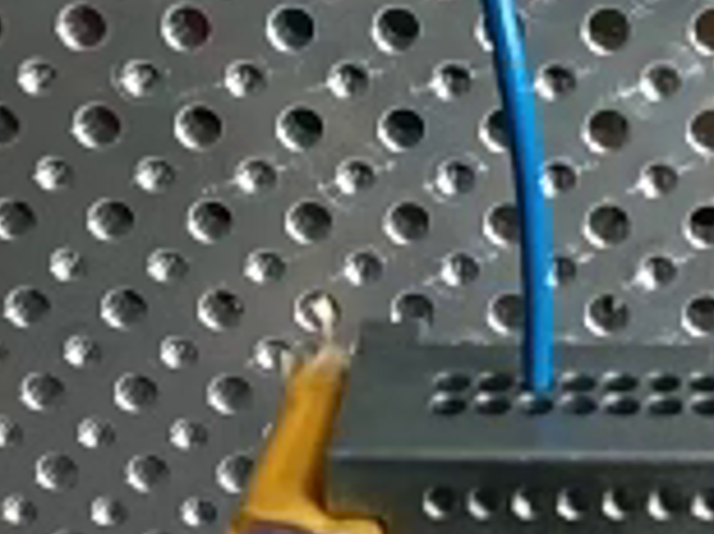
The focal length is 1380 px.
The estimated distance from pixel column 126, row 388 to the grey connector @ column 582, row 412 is 0.207 metres.
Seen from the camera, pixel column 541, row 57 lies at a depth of 0.259 metres.
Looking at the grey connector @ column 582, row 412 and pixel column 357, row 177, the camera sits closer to the grey connector @ column 582, row 412.
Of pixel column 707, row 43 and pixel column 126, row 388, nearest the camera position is pixel column 707, row 43.
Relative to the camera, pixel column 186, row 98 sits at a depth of 0.276 metres.
